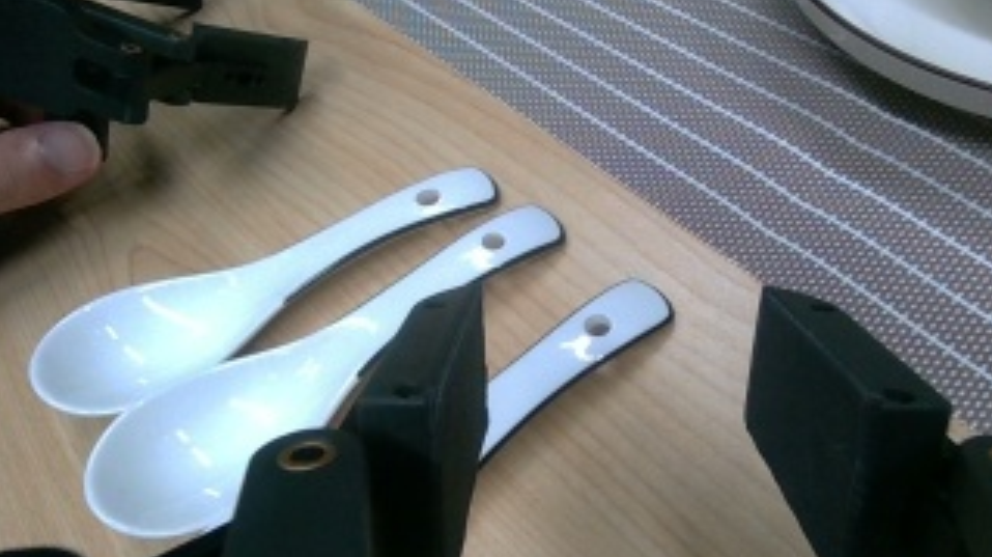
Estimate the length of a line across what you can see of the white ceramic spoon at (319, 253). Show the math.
Actual size ≈ 13.6 cm
Opposite edges: (35, 390), (484, 174)
Apparent size = √((484 − 35)² + (390 − 174)²) = 498 px
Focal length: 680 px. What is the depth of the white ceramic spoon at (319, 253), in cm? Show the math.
Distance = focal length × actual size / apparent size = 680 × 13.6 / 498 = 18.6 cm
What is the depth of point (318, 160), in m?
0.23
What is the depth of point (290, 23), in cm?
27.0
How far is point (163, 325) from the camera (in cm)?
19.5
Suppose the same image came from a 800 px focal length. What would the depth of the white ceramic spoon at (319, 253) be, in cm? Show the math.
Distance = focal length × actual size / apparent size = 800 × 13.6 / 498 = 21.8 cm
